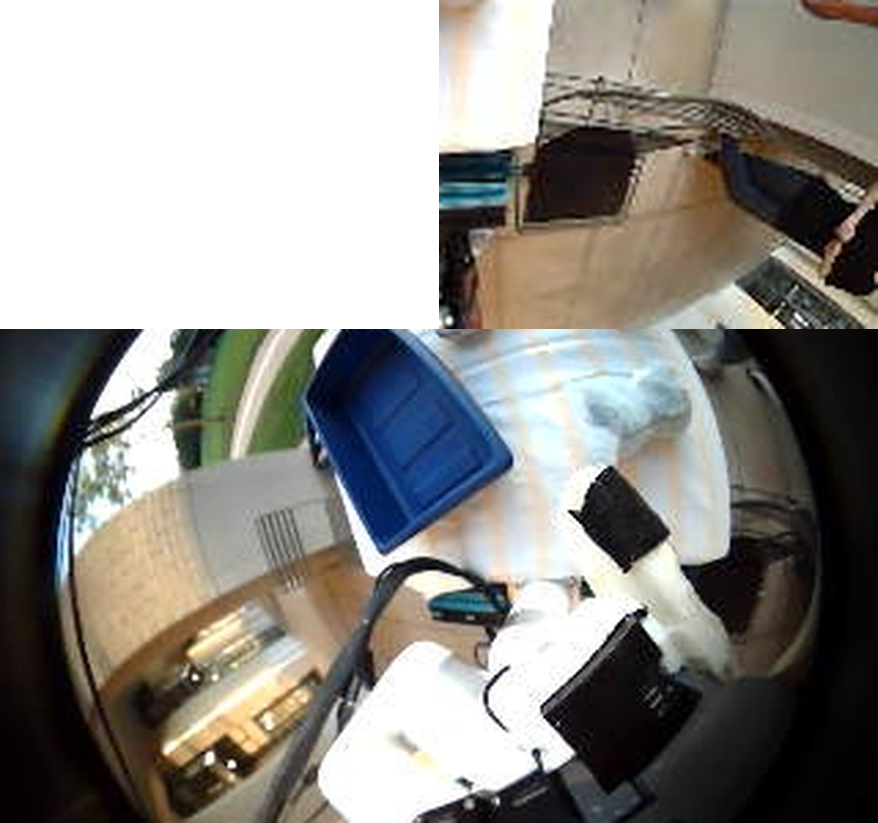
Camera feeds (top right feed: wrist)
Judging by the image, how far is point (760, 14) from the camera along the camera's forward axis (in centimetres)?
148.3

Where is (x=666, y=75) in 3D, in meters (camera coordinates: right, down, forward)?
(0.061, -0.465, 1.298)

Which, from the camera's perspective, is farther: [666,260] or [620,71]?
[666,260]

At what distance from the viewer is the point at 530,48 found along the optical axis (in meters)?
0.228

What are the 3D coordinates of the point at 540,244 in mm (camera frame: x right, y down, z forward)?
(-587, 428, 1165)

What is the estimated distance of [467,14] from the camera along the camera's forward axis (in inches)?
6.70

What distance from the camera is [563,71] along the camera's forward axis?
0.950 meters

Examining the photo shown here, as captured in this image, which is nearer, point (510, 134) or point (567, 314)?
point (510, 134)

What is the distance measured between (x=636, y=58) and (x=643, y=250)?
124.7 cm

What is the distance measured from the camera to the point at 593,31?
0.956m

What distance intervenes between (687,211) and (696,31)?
114.5 cm

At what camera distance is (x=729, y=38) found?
62.31 inches

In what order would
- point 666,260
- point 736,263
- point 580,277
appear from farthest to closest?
point 736,263, point 666,260, point 580,277

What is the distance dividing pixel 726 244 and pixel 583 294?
1.525 meters

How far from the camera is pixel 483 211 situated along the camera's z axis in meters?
0.336

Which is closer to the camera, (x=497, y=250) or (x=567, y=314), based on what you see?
(x=497, y=250)

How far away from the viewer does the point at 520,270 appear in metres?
1.164

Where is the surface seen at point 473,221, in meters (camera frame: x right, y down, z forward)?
(-0.295, 0.101, 0.330)

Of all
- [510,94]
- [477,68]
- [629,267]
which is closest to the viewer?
[477,68]

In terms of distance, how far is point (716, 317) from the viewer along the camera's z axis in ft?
11.174

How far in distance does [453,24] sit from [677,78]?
126.4 centimetres

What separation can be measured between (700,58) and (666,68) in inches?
9.96

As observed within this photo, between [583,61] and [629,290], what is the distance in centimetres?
170.7
